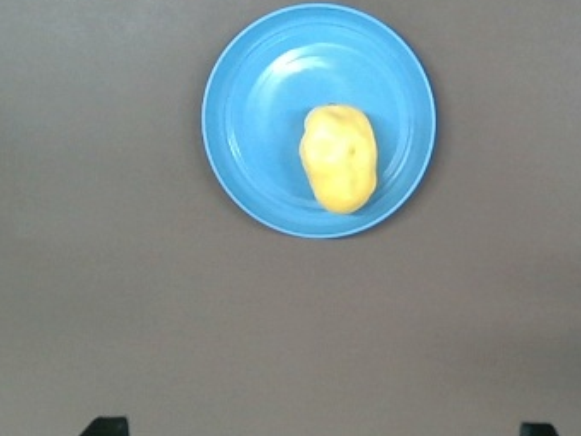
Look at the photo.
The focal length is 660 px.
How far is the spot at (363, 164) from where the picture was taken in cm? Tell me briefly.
Around 54.1 cm.

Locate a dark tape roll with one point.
No dark tape roll in view, so I can't say.

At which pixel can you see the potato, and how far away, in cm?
(337, 158), 53.4 cm

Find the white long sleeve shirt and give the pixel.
I can't see the white long sleeve shirt here.

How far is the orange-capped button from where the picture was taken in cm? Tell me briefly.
I can't see the orange-capped button here.

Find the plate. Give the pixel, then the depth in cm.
(258, 108), 58.7 cm

